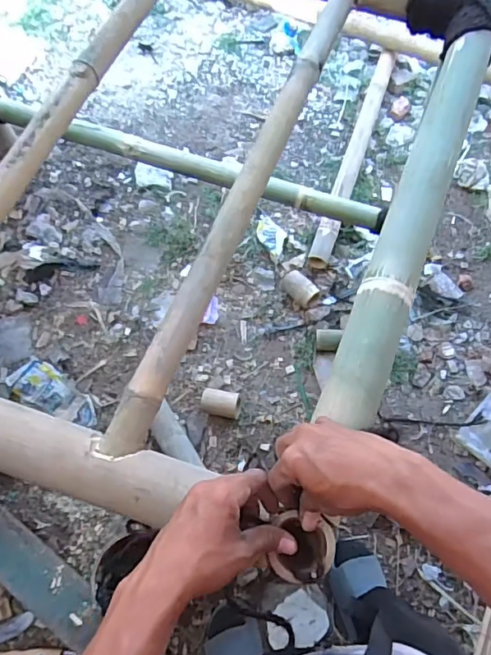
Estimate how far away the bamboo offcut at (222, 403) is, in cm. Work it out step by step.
Edges: (200, 399), (239, 407)
Physical span ≈ 10.7 cm
Apparent span = √((239 − 200)² + (407 − 399)²) = 40 px
Focal length ≈ 500 px
Distance = focal length × physical span / apparent span = 500 × 10.7 / 40 = 133.8 cm
